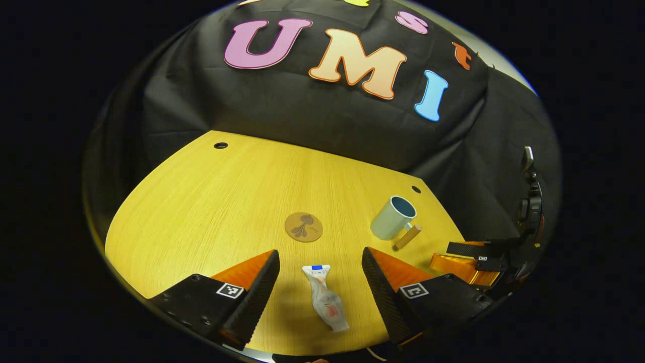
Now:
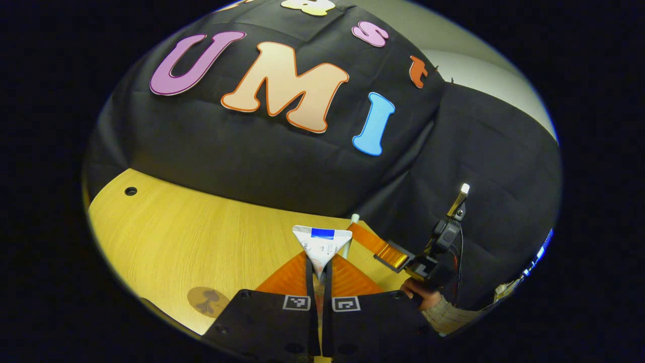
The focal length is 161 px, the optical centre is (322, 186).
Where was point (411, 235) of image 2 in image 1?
[459, 200]
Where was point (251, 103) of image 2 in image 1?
[334, 75]
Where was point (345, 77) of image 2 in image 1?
[404, 58]
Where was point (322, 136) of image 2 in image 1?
[390, 101]
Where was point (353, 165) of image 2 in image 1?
[416, 127]
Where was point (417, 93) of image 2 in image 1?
[465, 73]
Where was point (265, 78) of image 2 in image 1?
[341, 57]
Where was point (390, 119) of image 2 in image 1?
[444, 93]
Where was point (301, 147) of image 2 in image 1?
[375, 110]
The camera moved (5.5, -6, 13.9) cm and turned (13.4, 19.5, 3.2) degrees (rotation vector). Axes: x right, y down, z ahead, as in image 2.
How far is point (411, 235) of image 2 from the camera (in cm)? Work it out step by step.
Match in image 1: (459, 200)
Lens distortion: too large to triangulate
Estimated depth ≈ 74.3 cm
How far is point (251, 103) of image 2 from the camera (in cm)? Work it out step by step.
Match in image 1: (334, 75)
Lens distortion: too large to triangulate
Estimated depth ≈ 38.5 cm
